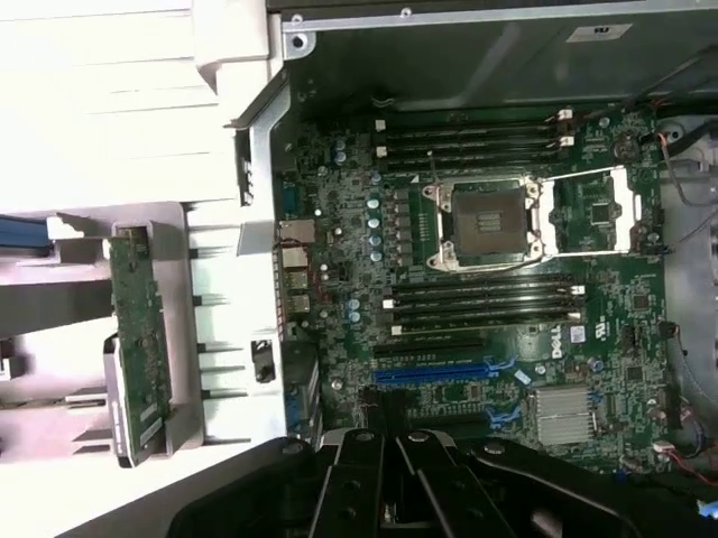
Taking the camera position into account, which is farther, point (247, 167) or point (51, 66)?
point (51, 66)

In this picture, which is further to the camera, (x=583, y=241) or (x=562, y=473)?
(x=583, y=241)

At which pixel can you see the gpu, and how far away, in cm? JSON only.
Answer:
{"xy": [139, 335], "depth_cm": 30.4}

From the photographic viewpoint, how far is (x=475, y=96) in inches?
12.99

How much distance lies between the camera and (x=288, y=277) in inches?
12.99

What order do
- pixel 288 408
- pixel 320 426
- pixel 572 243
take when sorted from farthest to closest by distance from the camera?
pixel 572 243
pixel 320 426
pixel 288 408

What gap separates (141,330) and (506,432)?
28.9 cm

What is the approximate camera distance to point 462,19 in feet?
0.654

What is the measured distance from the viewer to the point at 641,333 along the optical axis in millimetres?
354

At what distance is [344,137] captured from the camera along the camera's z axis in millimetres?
345

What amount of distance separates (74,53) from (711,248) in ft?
1.822

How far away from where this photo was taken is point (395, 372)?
350 millimetres

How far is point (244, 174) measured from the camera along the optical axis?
0.214 meters

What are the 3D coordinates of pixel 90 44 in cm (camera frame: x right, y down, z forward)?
(-22.0, -18.9, 35.8)

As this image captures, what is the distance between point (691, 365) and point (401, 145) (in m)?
0.309

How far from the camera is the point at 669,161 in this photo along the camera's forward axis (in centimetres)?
33.8

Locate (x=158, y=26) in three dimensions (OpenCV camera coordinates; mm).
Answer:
(-163, -203, 357)

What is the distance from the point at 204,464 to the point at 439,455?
1.063 ft
